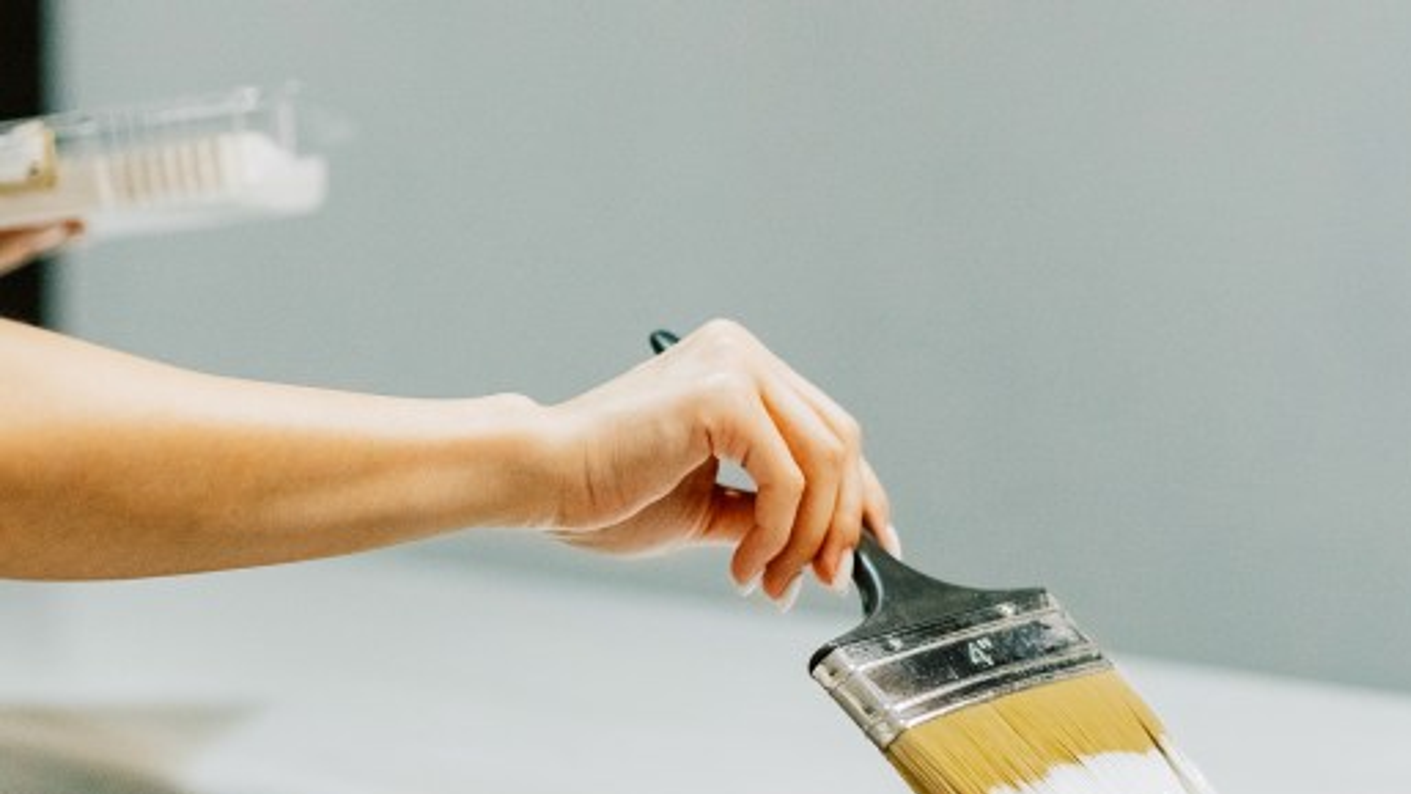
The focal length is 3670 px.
I want to know how far the metal ferrule is from the camera. I need it in m. Roughly is fine. Leave out the unit.
1.4

Looking at this photo, is pixel (1162, 413) or the brush bristle farther from where the picture was taken?
pixel (1162, 413)

What's the distance from my viewpoint to the black brush handle (m)? Roughly is fine. Leave out the unit.
1.5

Estimate the distance between the camera and the paintbrush. I need it in m. Roughly is fine. Leave out the unit.
1.4

How far does the camera sit from pixel (284, 179) (m)? Roughly is fine. Leave out the unit.
1.9

